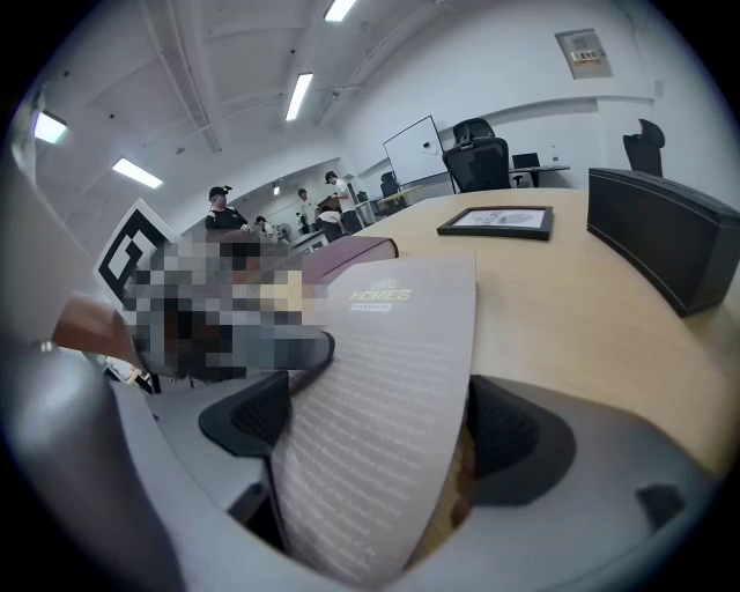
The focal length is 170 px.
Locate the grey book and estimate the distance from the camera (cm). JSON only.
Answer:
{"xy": [387, 380], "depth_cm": 8.9}

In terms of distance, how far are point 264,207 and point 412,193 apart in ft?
12.57

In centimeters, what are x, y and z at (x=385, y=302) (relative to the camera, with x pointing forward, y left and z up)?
(15.0, -0.8, -0.8)

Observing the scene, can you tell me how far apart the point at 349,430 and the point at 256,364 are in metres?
0.07

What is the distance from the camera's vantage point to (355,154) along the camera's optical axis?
3650 millimetres

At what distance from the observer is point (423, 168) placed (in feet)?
8.18

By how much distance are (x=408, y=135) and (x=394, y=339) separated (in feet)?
11.17

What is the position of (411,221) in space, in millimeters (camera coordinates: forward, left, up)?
(537, -111, 231)

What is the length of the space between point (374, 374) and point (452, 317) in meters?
0.07

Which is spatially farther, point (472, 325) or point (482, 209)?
point (482, 209)

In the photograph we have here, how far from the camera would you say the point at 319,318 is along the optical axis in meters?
0.17

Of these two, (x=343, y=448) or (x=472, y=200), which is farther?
(x=472, y=200)

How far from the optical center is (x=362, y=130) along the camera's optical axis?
9.786 ft

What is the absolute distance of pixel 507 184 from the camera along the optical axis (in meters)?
0.98

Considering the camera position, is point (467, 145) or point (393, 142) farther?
point (393, 142)

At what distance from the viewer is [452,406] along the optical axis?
68 mm

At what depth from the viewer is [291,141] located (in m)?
3.15

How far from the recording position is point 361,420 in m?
0.07
